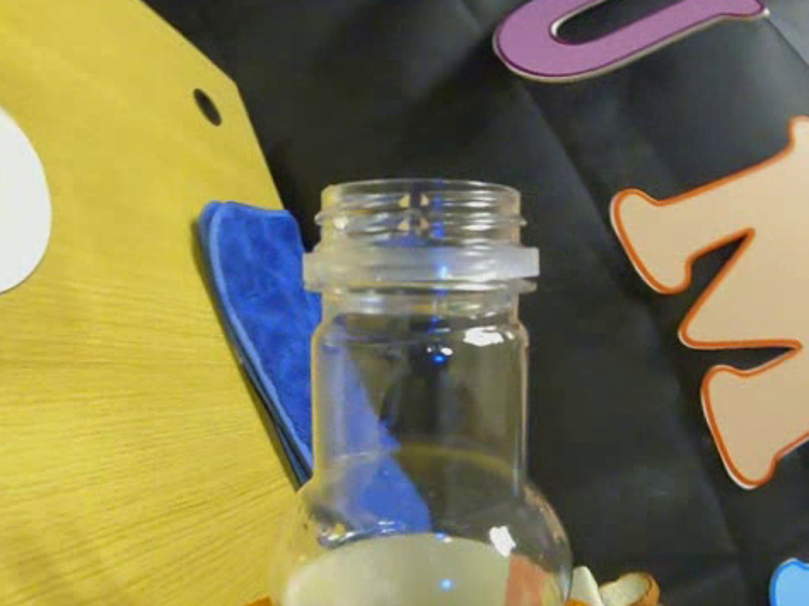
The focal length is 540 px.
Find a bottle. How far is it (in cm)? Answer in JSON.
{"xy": [424, 557], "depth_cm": 9.1}
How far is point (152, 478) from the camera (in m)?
0.255
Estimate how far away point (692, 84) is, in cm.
54.8
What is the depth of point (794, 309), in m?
0.522
